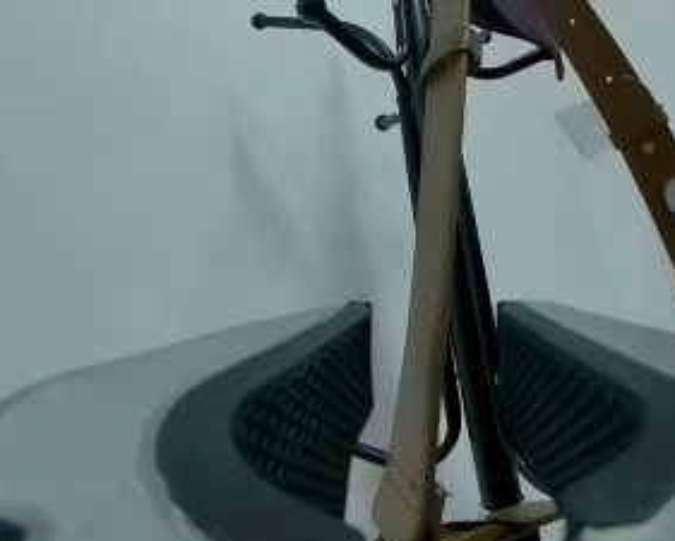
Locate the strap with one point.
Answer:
(426, 292)

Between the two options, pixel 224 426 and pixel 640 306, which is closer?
pixel 224 426

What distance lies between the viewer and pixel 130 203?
1.411 feet

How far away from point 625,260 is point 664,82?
0.699 meters

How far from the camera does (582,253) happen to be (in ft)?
3.057

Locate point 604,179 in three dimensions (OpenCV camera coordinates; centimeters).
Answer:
(97.0, -27.6, 107.8)

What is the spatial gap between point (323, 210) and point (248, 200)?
0.114 meters

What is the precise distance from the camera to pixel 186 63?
468 millimetres

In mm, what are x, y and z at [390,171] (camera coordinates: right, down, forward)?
(91, -173, 634)

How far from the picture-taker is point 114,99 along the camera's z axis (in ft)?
1.380

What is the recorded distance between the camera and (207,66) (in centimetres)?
48.4

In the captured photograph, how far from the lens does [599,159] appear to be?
1.078 metres

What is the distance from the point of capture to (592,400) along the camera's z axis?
0.232 ft

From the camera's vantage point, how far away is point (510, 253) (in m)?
0.759

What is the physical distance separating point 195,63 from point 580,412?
0.578 m

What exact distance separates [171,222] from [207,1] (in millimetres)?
358

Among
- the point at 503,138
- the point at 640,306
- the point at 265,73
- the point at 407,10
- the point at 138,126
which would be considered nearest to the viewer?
the point at 407,10

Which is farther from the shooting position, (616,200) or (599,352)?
(616,200)
